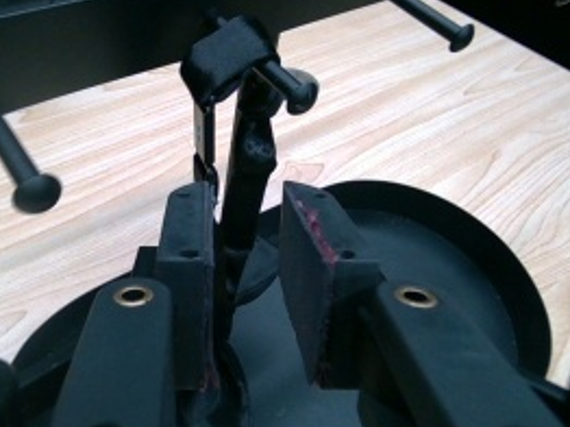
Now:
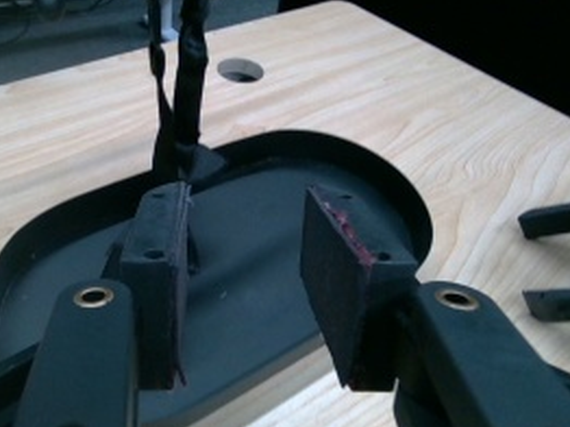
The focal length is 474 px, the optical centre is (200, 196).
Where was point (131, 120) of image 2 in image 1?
[165, 157]
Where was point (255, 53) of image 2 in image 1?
[309, 61]
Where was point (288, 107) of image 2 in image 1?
[350, 136]
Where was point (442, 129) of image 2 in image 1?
[541, 162]
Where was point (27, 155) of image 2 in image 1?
hidden
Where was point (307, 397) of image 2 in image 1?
out of view
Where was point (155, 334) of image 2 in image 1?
on the gripper
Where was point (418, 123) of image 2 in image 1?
[510, 153]
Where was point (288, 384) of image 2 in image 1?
out of view
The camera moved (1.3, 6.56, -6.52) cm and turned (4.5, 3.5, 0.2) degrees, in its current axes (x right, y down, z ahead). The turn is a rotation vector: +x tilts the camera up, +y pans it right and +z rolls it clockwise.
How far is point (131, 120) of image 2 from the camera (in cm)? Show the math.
Match in image 1: (165, 157)
Lens distortion: small
Corrected for the turn = (165, 157) rotated by (-4.5, -3.5, -0.2) degrees = (136, 194)
Parallax in y = 194 − 120 = 74 px
Pixels from centre = 194 − 196 = -2 px
Depth = (focal length × move down − pixels from centre × move ahead) / parallax = (474 × 6.56 − (-2) × (-6.52)) / 74 = (3109.44 − 13.04) / 74 = 3096.4 / 74 = 41.8 cm
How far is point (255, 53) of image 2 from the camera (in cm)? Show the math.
Match in image 1: (309, 61)
Lens distortion: small
Corrected for the turn = (309, 61) rotated by (-4.5, -3.5, -0.2) degrees = (277, 101)
Parallax in y = 101 − 53 = 48 px
Pixels from centre = 101 − 196 = -95 px
Depth = (focal length × move down − pixels from centre × move ahead) / parallax = (474 × 6.56 − (-95) × (-6.52)) / 48 = (3109.44 − 619.4) / 48 = 2490.04 / 48 = 51.9 cm
